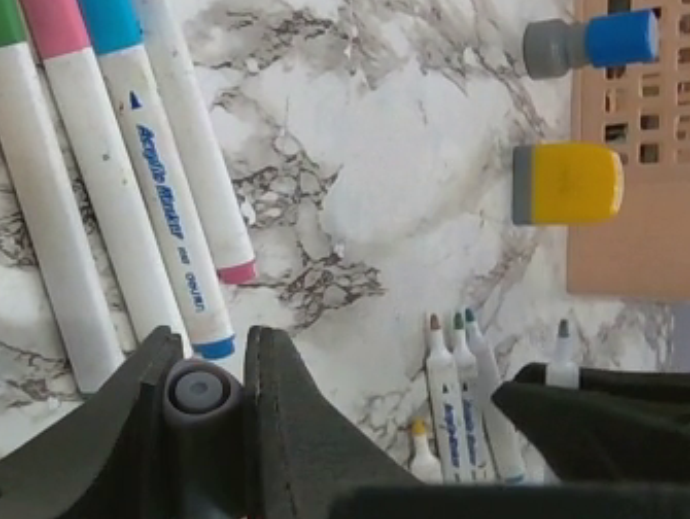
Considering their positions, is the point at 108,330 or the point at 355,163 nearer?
the point at 108,330

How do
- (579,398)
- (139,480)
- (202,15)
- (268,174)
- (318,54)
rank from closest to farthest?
(139,480)
(202,15)
(268,174)
(318,54)
(579,398)

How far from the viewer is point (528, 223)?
17.59 inches

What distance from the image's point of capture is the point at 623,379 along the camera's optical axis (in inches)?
13.75

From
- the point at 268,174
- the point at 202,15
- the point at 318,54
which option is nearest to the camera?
the point at 202,15

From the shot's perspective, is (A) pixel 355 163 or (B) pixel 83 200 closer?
(B) pixel 83 200

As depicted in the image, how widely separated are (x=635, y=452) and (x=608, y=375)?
3.8 centimetres

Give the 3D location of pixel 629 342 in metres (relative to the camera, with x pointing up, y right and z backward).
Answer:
(-0.065, 0.221, -0.661)

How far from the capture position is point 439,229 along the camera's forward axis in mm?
374

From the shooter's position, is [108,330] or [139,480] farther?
[108,330]

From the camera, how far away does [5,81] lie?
0.172 m

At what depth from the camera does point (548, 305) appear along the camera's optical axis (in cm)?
50.1

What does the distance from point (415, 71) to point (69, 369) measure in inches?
8.39

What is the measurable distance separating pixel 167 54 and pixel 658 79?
1.257 ft

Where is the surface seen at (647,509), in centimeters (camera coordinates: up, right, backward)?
(-1.1, 1.3, -3.6)

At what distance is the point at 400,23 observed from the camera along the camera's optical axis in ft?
1.116

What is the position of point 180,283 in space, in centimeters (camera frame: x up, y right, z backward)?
(-0.7, -4.6, -22.3)

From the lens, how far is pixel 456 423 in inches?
14.65

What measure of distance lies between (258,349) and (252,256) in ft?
0.376

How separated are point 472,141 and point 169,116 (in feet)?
0.711

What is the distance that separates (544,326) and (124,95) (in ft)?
1.144

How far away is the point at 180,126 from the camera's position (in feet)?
0.718

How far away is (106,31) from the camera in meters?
0.196
